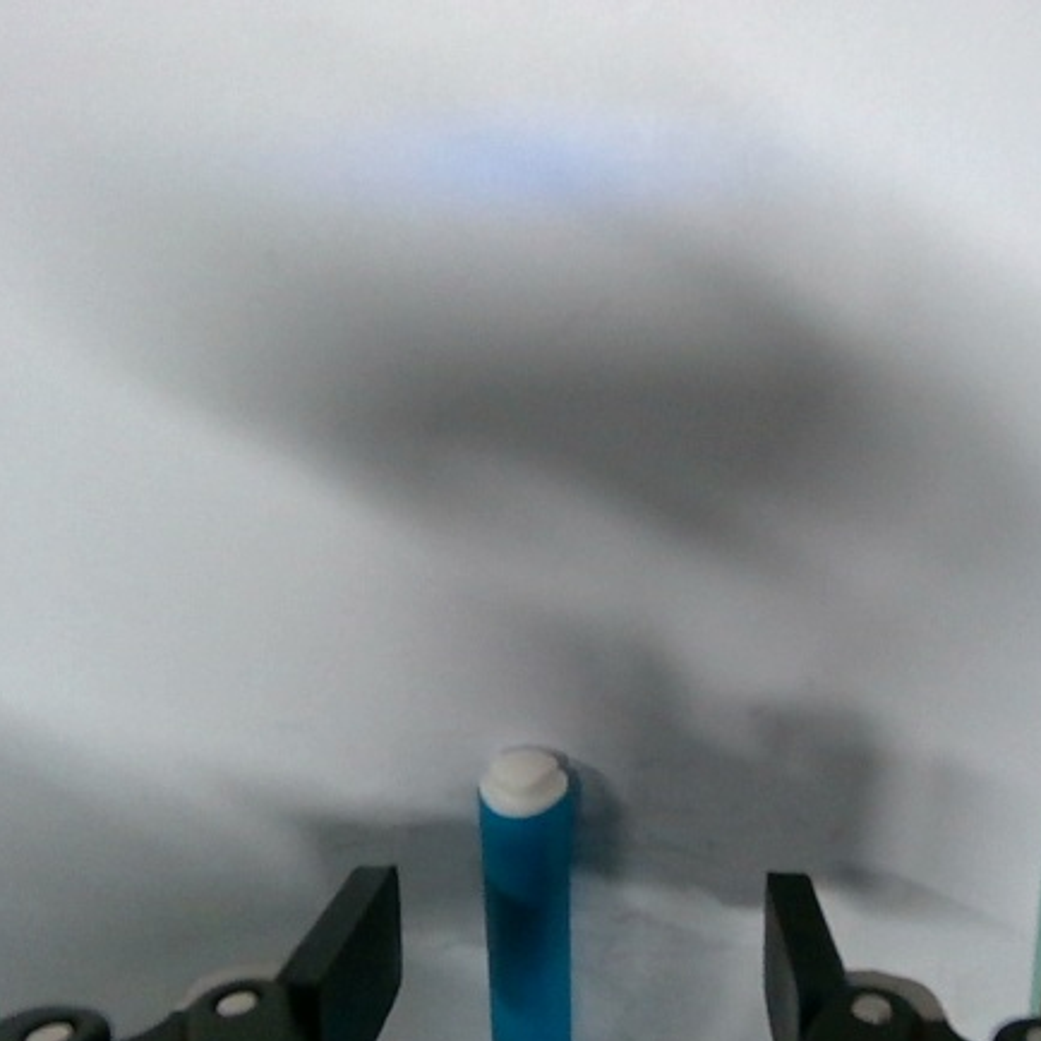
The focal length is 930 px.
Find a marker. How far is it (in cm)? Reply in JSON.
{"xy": [526, 960], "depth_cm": 16.6}
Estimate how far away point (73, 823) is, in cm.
17.7
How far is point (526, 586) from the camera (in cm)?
15.7
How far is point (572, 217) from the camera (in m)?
0.138
